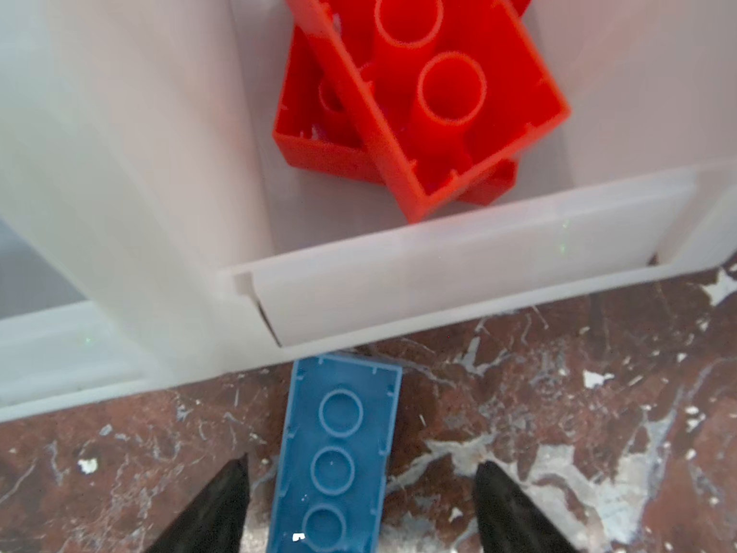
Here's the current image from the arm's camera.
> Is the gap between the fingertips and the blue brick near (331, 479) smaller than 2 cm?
Yes
